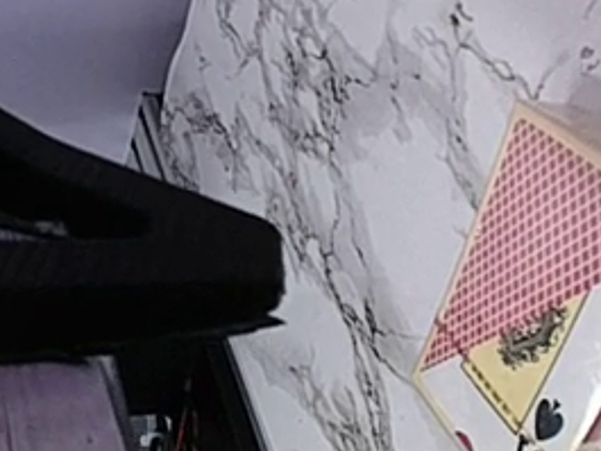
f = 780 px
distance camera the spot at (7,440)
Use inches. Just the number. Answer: 2.5
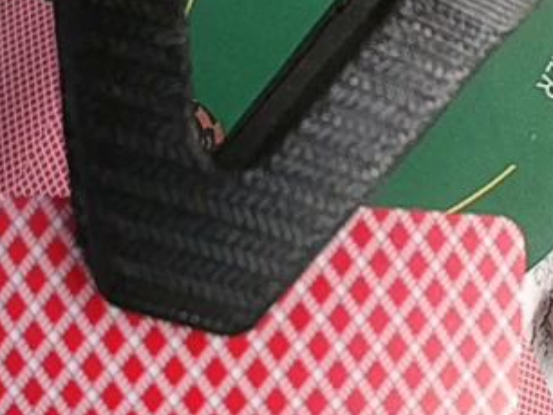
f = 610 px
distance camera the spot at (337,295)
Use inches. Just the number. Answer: 2.2
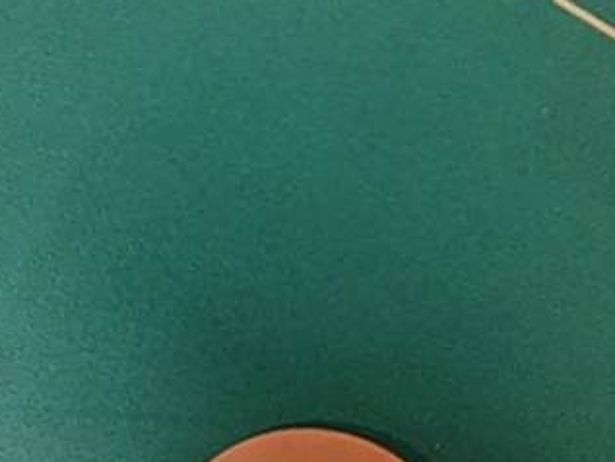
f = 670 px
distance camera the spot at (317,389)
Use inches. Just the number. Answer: 4.1
